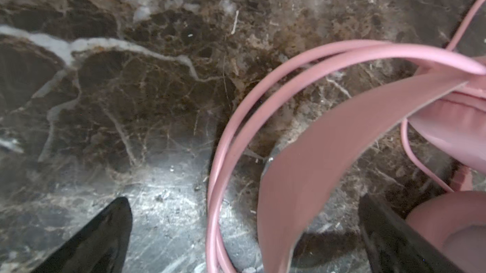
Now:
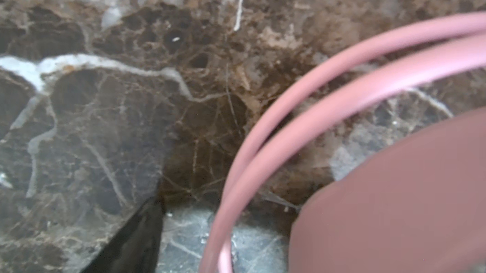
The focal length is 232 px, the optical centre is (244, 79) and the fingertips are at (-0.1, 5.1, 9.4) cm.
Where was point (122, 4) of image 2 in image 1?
[152, 5]
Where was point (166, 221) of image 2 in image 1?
[168, 175]
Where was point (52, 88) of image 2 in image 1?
[80, 64]
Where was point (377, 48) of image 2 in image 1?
[314, 55]
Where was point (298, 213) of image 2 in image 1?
[265, 163]
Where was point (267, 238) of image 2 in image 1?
[242, 183]
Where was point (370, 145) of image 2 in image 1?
[309, 115]
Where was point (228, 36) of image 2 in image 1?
[227, 37]
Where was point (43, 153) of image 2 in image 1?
[63, 120]
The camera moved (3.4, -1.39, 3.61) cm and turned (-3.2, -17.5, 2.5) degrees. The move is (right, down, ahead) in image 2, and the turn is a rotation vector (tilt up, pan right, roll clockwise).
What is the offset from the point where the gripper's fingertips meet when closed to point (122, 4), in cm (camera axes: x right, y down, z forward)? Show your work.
Same point in image 1: (152, 5)
Lens distortion: small
Without the rotation = (152, 5) rotated by (3.2, 17.5, -2.5) degrees = (223, -1)
Disparity in x = 223 − 122 = 101 px
Pixels from centre = 223 − 244 = -21 px
Depth = (focal length × move right − pixels from centre × move ahead) ÷ disparity = (232 × 3.4 − (-21) × 3.61) ÷ 101 = (788.8 − (-75.81)) ÷ 101 = 864.61 ÷ 101 = 8.6 cm
Right of the camera ≈ -4.5 cm
Down from the camera ≈ -2.6 cm
Offset = (right, down, depth) − fingertips = (-4.5, -2.6, 8.6) − (-0.1, 5.1, 9.4) = (-4.4, -7.7, -0.8) cm
If I closed now, would that point be between the fingertips? no
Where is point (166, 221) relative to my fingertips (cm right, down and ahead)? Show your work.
Same point in image 1: (168, 175)
Lens distortion: small
Without the rotation = (168, 175) rotated by (3.2, 17.5, -2.5) degrees = (246, 158)
Disparity in x = 246 − 166 = 80 px
Pixels from centre = 246 − 244 = 2 px
Depth = (focal length × move right − pixels from centre × move ahead) ÷ disparity = (232 × 3.4 − 2 × 3.61) ÷ 80 = (788.8 − 7.22) ÷ 80 = 781.58 ÷ 80 = 9.8 cm
Right of the camera ≈ -3.3 cm
Down from the camera ≈ 5.6 cm
Offset = (right, down, depth) − fingertips = (-3.3, 5.6, 9.8) − (-0.1, 5.1, 9.4) = (-3.2, 0.5, 0.4) cm
If I closed now, would that point be between the fingertips? maybe
